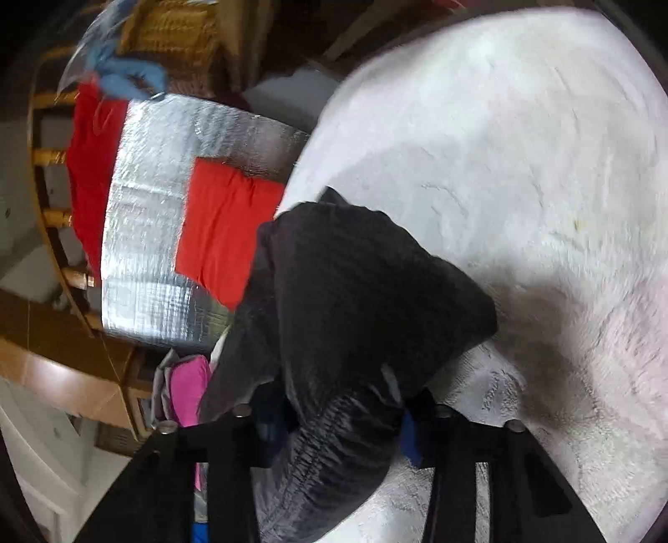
Input: Is the distance from the camera to the white cover at [521, 159] greater than the distance to the point at [279, 95]? Write 1 for yes and 0 for no.
Output: 0
Input: Camera-to-point at [408, 503] range, in cm?
Output: 10
Input: depth of the point at [494, 176]
In cm, please.
Output: 10
Input: Find the depth of the point at [379, 183]. In cm, please.
Output: 19
Input: For my depth test, please say which of the point at [185, 288] and the point at [523, 285] is the farther object.
Output: point at [185, 288]
Input: What depth would a depth sensor at the camera report for the point at [121, 353], in cm?
Output: 80
